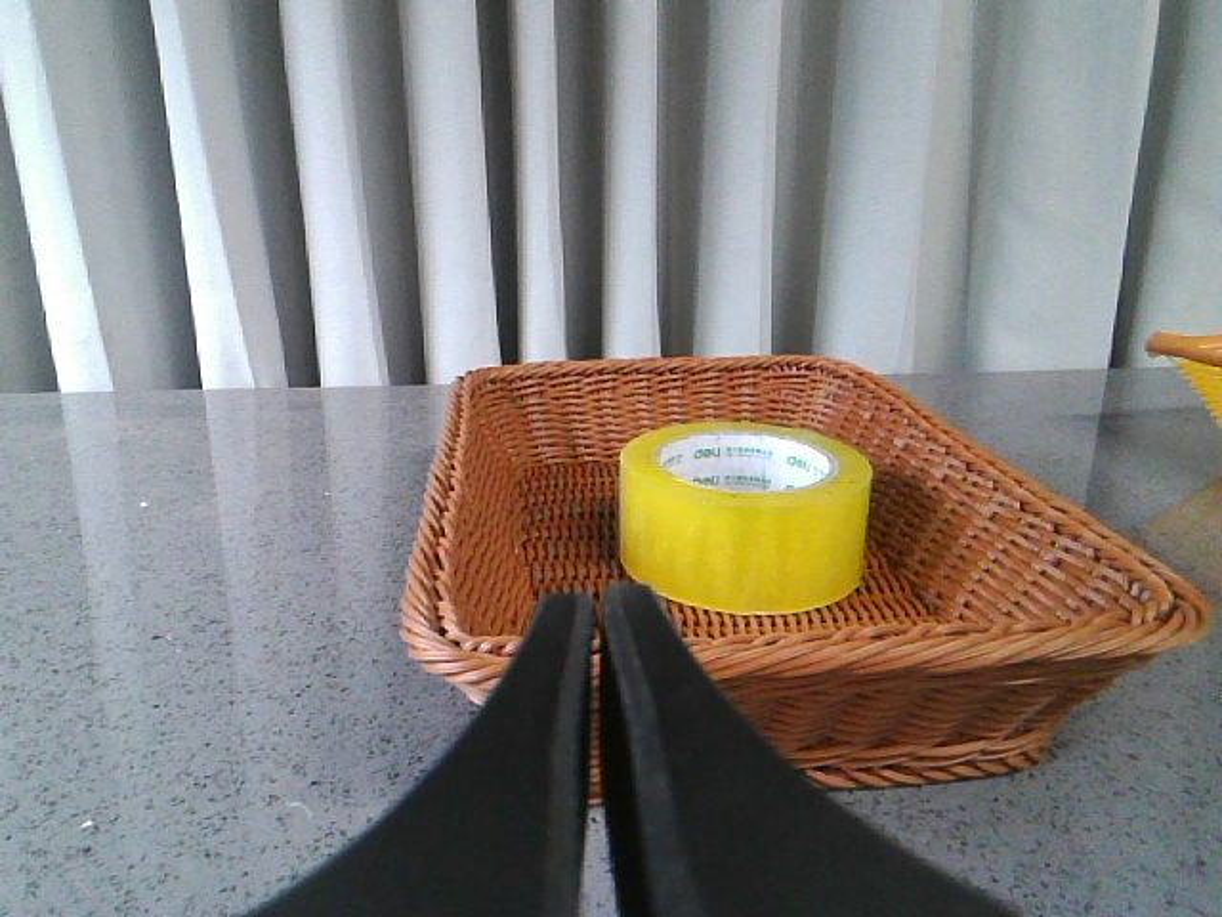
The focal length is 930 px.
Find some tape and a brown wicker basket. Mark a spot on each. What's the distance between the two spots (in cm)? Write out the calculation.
Tape: pixel (739, 514), depth ≈ 37.0 cm
Brown wicker basket: pixel (875, 677), depth ≈ 25.7 cm
Difference across the image ≈ 3.9 cm
Depth difference = 37.0 − 25.7 = 11.3 cm
Distance = √(difference across the image² + depth difference²) = √(3.9² + 11.3²) = 12.0 cm
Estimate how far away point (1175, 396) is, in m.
0.724
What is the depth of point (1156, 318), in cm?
76.7
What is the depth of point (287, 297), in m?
0.761
